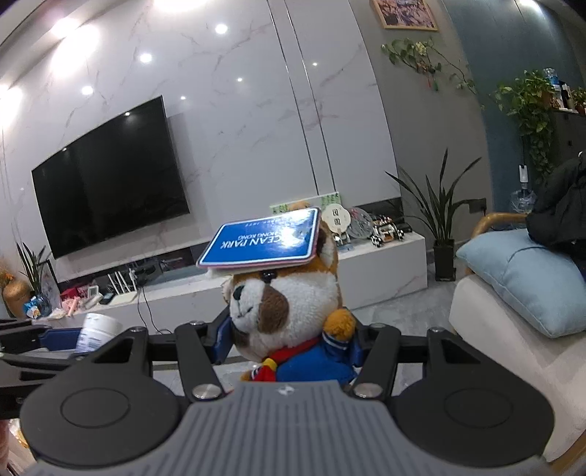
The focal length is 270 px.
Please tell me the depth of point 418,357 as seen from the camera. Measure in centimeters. 8.3cm
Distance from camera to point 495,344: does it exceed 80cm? no
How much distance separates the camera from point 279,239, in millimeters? 116mm
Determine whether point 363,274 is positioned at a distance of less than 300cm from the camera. yes
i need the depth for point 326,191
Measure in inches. 58.6in
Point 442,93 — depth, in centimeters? 130.8cm
